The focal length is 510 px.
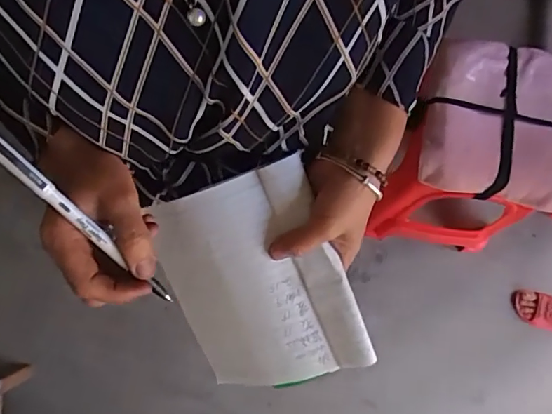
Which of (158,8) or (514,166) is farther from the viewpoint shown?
(514,166)

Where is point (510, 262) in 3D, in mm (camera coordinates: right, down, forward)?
(688, 164, 1464)

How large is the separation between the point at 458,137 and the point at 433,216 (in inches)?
23.92

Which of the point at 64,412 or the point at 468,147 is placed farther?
the point at 64,412

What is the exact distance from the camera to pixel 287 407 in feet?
4.485

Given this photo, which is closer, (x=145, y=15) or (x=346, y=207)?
(x=145, y=15)

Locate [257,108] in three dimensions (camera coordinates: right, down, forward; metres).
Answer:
(-0.013, -0.067, 0.346)

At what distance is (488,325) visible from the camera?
1.461m

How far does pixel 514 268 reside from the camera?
1.464 meters

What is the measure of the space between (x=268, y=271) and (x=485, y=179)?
2.292 feet

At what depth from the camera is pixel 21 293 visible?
1364 mm

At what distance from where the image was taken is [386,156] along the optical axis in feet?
1.349

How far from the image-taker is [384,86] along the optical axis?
0.416 m

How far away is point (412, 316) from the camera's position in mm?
1469

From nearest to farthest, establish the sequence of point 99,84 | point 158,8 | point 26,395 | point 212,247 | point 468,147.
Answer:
point 158,8
point 99,84
point 212,247
point 468,147
point 26,395

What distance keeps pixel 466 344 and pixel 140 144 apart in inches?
53.23

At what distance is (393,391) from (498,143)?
2.572ft

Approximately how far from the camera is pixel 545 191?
100.2 centimetres

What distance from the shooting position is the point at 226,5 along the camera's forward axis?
0.278m

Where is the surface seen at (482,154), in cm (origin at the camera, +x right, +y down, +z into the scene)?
(41.2, -10.4, 99.6)

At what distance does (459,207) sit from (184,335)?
2.953 ft

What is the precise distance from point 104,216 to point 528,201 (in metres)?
0.907

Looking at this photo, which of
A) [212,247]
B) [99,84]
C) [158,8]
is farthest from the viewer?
[212,247]
